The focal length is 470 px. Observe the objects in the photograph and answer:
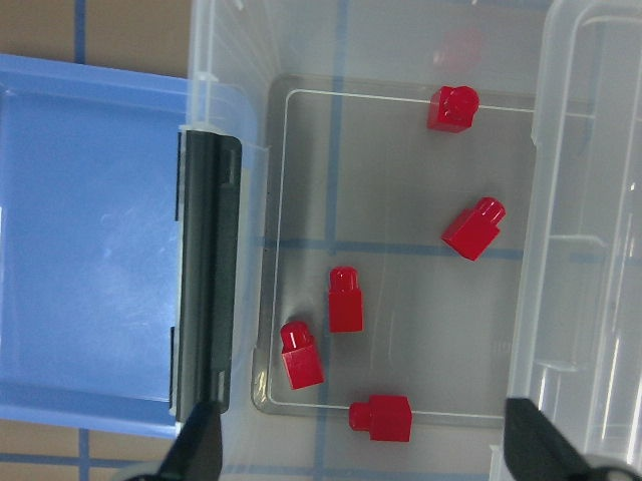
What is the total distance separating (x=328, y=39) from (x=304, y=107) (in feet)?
0.212

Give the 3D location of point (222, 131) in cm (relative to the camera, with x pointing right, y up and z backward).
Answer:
(-6.3, 6.9, -28.8)

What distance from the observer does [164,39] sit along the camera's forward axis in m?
0.423

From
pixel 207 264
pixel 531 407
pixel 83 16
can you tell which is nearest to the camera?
pixel 531 407

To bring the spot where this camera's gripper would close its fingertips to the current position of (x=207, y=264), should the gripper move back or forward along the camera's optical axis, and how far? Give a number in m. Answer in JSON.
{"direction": "forward", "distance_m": 0.112}

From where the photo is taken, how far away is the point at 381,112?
432mm

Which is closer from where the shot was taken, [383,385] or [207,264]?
[207,264]

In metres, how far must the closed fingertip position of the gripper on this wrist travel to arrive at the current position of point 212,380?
0.150

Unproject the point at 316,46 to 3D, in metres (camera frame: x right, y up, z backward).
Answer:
(-0.007, 0.179, -0.424)

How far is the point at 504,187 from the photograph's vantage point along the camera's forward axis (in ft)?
1.450

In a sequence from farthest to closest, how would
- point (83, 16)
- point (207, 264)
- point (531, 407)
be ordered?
point (83, 16) > point (207, 264) > point (531, 407)

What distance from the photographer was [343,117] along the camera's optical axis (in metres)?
0.432

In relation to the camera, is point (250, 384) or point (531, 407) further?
point (250, 384)

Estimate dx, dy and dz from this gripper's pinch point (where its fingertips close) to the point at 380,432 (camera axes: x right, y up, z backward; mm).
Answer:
(40, -119, -272)

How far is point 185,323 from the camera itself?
271mm

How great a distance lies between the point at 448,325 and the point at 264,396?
0.194m

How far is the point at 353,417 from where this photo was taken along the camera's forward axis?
0.438m

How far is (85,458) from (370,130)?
0.428m

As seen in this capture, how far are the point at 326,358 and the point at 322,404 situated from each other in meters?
0.047

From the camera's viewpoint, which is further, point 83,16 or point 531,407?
point 83,16

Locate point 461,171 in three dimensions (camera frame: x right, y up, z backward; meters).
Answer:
(0.131, 0.067, -0.440)

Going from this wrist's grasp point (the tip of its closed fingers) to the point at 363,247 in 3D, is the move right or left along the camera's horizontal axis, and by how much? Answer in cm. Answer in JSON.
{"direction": "right", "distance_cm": 2.6}

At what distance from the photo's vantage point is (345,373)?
1.501 feet

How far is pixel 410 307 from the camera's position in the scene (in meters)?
0.453

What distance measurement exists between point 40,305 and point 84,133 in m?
0.169

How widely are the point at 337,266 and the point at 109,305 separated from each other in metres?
0.222

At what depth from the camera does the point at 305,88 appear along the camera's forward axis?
428 mm
